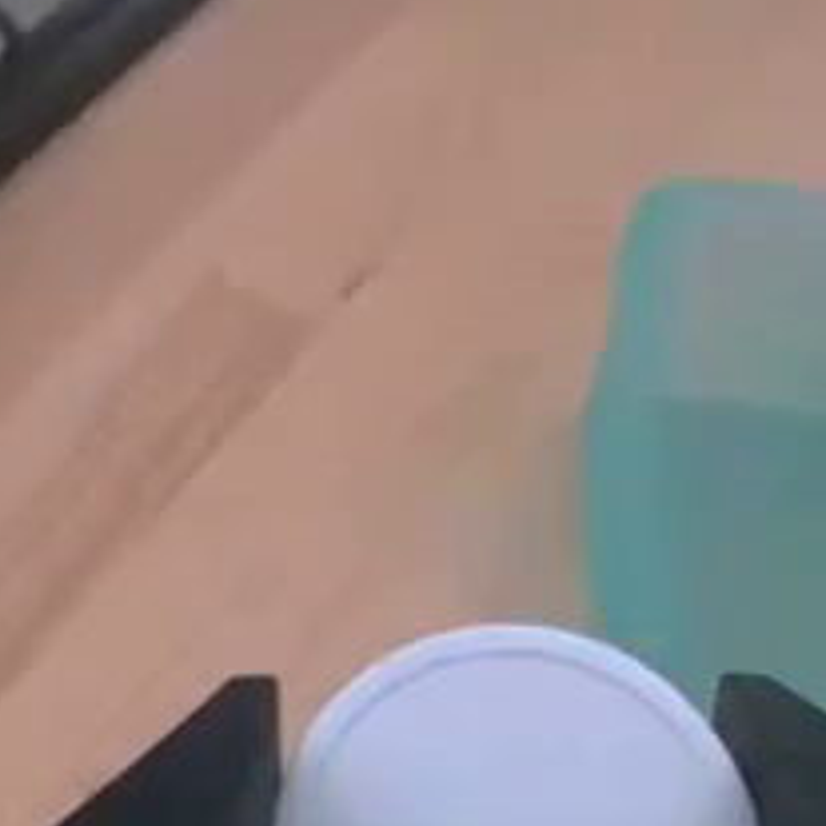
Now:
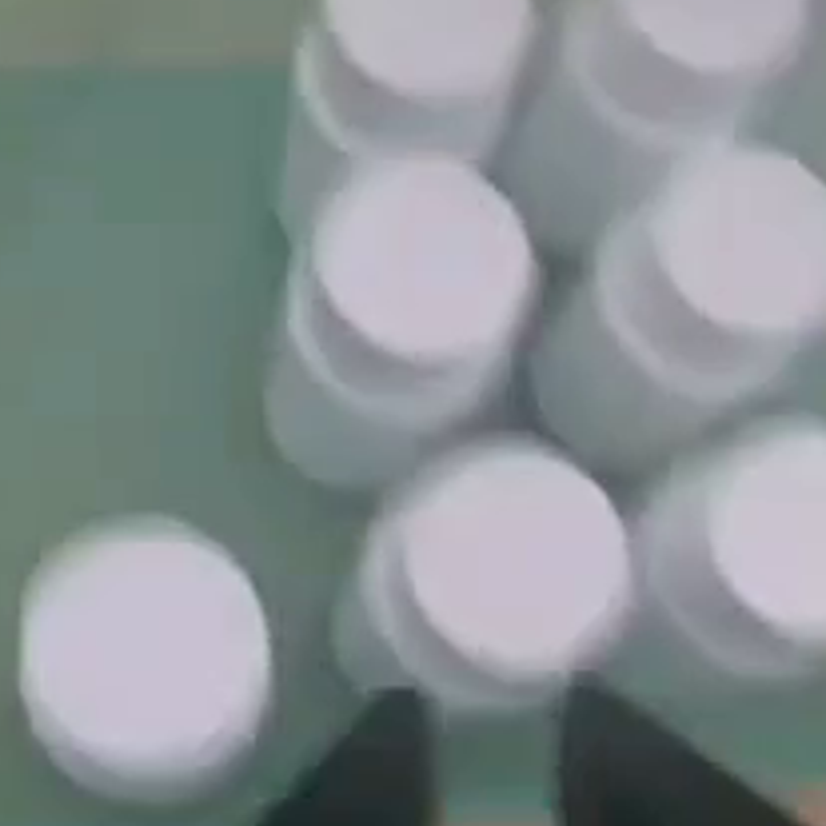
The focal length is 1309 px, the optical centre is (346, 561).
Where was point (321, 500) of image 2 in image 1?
out of view
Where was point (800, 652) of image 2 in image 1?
out of view
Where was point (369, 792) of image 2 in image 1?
on the gripper
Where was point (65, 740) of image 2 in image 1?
out of view
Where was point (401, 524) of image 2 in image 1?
out of view
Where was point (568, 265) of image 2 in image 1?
out of view
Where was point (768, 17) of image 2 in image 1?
out of view
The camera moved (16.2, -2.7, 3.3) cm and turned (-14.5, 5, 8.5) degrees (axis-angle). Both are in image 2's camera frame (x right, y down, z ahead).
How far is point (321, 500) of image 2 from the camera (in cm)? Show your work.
Match in image 1: out of view, so can't triangulate
Depth by eye ≈ 27.2 cm
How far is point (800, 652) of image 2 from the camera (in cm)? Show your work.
Match in image 1: out of view, so can't triangulate
Depth by eye ≈ 21.2 cm
